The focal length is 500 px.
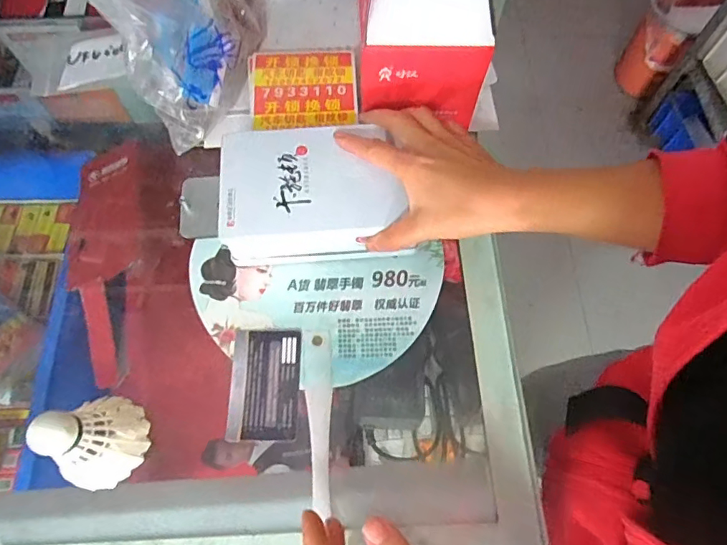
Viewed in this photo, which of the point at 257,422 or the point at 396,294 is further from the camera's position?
the point at 396,294

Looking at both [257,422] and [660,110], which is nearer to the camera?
[257,422]

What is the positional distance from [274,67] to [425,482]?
0.40 m

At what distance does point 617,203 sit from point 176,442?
1.429ft

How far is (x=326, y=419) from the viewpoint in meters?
0.38

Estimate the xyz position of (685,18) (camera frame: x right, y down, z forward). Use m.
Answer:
(0.962, -0.758, 1.500)

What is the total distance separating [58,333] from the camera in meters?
0.56

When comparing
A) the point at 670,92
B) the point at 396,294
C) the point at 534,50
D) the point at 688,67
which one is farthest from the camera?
the point at 534,50

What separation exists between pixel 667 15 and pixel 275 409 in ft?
5.40

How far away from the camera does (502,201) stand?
0.34m

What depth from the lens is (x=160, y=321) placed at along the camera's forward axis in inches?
20.40

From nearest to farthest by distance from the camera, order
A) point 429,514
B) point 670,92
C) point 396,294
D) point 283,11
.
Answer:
point 429,514 < point 396,294 < point 283,11 < point 670,92

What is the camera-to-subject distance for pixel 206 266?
0.43m

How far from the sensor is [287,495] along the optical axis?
375mm

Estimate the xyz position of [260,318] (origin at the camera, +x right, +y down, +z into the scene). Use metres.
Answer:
(-0.085, 0.038, 0.414)

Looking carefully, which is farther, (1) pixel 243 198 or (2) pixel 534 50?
(2) pixel 534 50

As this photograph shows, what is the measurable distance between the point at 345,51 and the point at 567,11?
147.9cm

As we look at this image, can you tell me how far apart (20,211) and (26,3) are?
11.42 inches

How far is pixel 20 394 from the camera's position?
620mm

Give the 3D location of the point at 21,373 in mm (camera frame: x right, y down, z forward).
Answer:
(-425, 126, 624)

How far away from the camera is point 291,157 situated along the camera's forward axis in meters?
0.41

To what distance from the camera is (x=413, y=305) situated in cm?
42.0

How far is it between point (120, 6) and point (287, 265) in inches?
9.13
